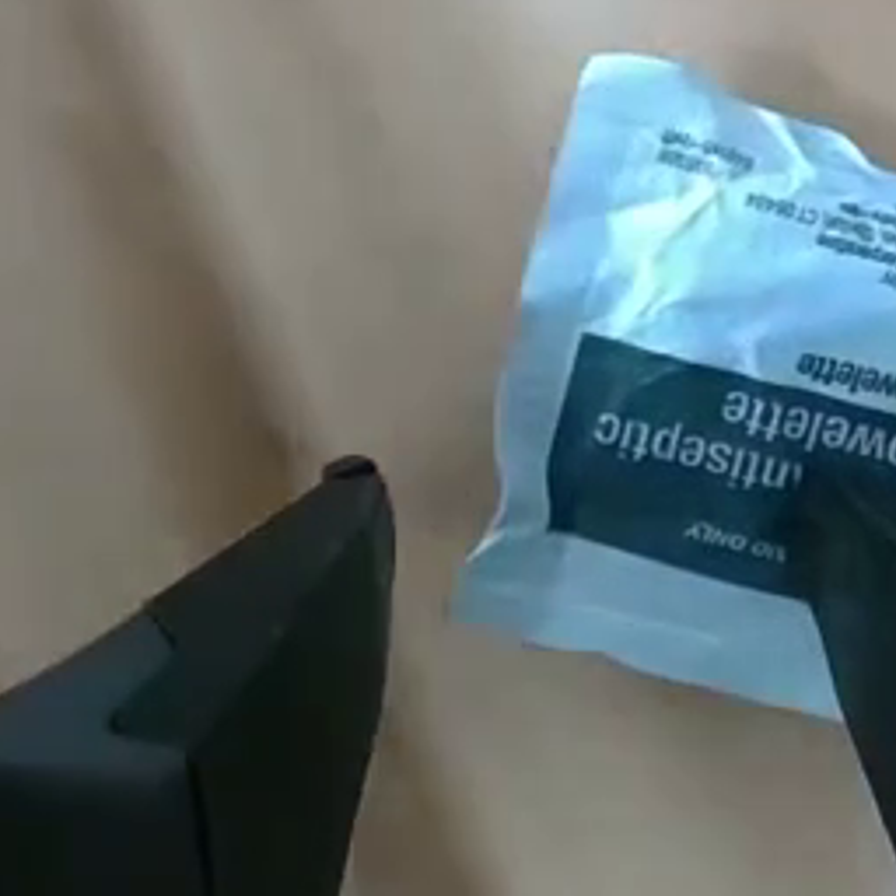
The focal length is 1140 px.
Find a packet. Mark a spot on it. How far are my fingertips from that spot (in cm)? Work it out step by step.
Where the fingertips would meet: pixel (633, 537), depth ≈ 11.0 cm
Packet: pixel (796, 309), depth ≈ 9.4 cm
Ahead = object depth − fingertip depth = 9.4 − 11.0 = -1.6 cm
Right of the fingertips ≈ 1.2 cm
Down from the fingertips ≈ -2.1 cm
Distance = √(ahead² + right² + down²) = √((-1.6)² + 1.2² + (-2.1)²) = 2.9 cm
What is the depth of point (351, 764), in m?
0.084
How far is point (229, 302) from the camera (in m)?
0.098
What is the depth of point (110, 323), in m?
0.100
